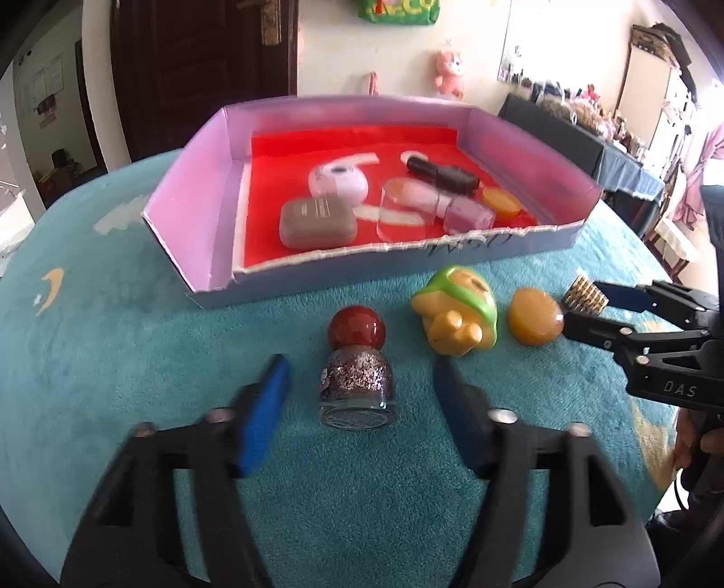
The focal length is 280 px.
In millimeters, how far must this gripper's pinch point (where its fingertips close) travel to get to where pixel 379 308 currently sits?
32

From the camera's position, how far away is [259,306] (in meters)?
0.144

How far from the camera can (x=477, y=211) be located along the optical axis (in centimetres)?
18.6

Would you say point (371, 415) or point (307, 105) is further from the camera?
point (307, 105)

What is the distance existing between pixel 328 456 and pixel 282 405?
29 millimetres

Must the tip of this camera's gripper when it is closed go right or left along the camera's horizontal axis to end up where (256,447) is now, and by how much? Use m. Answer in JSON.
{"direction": "left", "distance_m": 0.030}

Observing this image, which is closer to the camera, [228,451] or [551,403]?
[228,451]

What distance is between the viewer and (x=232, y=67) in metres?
0.610

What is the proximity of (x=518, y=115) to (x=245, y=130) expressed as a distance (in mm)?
1410

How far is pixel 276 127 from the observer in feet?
0.829

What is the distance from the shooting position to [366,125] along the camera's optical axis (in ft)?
0.906

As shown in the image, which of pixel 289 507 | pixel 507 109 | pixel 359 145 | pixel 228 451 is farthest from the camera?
pixel 507 109

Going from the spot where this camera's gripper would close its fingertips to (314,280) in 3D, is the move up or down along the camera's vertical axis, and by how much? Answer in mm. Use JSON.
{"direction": "up", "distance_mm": 39}

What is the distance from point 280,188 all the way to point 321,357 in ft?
0.530

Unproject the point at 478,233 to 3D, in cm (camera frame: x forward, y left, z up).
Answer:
(13.5, -6.2, 2.9)

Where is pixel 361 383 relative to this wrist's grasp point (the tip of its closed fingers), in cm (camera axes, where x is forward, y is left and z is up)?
(-3.5, -0.1, 0.1)

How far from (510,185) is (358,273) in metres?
0.238

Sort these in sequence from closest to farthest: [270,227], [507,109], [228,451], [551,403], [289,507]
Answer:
[228,451] → [289,507] → [551,403] → [270,227] → [507,109]

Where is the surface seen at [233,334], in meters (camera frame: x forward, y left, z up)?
(0.132, 0.065, -0.024)

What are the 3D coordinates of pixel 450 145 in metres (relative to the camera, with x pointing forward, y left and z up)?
(0.309, -0.116, 0.181)

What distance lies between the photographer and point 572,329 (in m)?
0.128

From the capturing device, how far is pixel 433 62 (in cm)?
91.7

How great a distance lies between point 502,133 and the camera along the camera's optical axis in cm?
25.4

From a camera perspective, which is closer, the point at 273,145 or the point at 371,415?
the point at 371,415

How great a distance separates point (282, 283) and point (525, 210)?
23.6cm

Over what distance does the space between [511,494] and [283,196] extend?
233mm

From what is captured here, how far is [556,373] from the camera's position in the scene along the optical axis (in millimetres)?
124
